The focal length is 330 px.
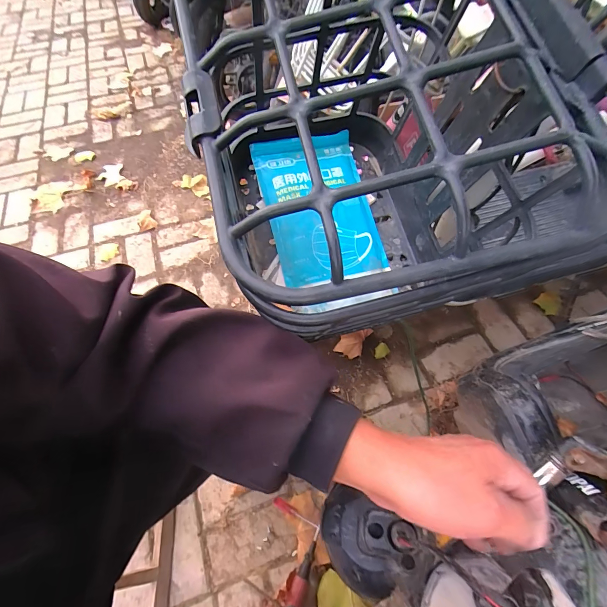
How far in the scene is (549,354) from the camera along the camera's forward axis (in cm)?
58.3

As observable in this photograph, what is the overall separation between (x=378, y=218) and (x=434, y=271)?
0.27m

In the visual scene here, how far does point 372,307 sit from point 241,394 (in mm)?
114

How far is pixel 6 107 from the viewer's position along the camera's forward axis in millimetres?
1621

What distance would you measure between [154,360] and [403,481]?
0.20 meters

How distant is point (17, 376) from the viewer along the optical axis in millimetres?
198

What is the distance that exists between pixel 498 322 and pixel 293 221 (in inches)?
30.14

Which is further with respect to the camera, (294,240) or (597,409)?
(597,409)

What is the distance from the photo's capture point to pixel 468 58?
194 millimetres

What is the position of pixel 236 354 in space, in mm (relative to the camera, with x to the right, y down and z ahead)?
(-52, 40, 255)

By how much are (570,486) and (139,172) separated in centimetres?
155.1

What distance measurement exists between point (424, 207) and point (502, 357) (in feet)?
1.45

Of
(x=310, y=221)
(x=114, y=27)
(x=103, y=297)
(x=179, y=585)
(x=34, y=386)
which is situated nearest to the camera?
(x=34, y=386)

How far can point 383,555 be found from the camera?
35.2cm

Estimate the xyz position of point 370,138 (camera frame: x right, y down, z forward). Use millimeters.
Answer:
(90, -221, 438)

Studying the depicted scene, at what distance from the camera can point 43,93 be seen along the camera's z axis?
1.67 meters

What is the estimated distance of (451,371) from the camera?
840mm

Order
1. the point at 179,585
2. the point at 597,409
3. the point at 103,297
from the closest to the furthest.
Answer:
the point at 103,297, the point at 179,585, the point at 597,409

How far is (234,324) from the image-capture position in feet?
0.87

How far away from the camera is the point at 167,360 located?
0.25 meters

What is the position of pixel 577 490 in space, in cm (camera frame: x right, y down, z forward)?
(34.0, 23.2, 40.4)

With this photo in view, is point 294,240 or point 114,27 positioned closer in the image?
point 294,240

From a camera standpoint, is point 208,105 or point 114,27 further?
point 114,27
